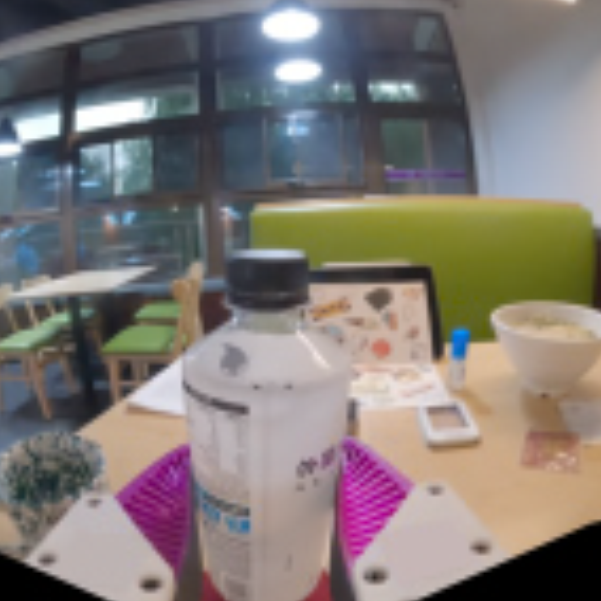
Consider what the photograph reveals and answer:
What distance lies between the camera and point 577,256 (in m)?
1.038

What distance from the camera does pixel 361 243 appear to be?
1.164m

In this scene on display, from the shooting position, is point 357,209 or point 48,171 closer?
point 357,209

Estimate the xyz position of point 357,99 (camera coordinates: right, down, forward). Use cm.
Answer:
(51.6, -168.3, 276.8)

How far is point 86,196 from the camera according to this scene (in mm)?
2877

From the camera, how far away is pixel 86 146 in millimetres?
2768

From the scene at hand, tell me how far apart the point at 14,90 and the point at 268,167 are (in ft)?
9.327

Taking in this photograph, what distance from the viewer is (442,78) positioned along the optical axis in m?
2.686

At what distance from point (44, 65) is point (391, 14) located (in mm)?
3400

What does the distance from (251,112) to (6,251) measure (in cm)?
276.0

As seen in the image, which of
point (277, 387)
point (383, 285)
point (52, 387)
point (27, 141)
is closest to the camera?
point (277, 387)

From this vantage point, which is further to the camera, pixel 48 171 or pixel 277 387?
pixel 48 171

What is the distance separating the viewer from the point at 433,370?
539mm

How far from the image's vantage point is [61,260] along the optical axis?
9.542ft

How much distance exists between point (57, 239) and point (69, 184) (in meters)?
0.532

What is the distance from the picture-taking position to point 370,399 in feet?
1.491

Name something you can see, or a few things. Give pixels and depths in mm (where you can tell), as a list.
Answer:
- printed sheet [387,378]: 521 mm
- clear bottle [268,450]
- white bowl [556,344]: 338 mm
- remote [450,421]: 374 mm

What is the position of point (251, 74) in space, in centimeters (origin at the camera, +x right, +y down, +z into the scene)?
(-37.8, -195.4, 274.4)
